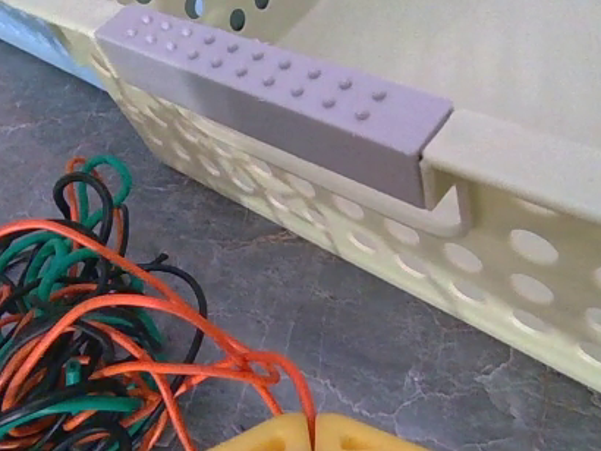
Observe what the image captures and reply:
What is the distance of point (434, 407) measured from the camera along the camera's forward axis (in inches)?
5.43

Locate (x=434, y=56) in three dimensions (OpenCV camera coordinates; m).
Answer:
(0.049, -0.062, 0.208)

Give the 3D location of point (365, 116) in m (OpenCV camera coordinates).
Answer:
(0.009, -0.016, 0.082)

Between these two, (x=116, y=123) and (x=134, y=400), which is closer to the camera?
(x=134, y=400)

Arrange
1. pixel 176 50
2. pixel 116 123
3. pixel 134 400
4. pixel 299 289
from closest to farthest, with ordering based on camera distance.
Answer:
pixel 176 50, pixel 134 400, pixel 299 289, pixel 116 123

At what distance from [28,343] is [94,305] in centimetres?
1.6

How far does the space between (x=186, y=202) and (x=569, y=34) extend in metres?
0.15

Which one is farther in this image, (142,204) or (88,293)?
(142,204)

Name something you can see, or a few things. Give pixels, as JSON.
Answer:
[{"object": "cables", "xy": [44, 363]}]

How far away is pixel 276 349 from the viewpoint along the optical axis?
159 millimetres

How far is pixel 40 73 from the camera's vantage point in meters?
0.28

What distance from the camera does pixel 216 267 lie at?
0.594 feet

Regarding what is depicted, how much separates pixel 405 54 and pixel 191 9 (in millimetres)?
80

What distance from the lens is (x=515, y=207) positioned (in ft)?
0.28

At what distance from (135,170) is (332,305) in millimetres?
101

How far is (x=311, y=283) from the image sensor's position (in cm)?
16.8

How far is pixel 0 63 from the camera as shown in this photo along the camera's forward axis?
29.7cm

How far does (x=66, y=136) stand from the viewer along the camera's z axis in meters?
0.24
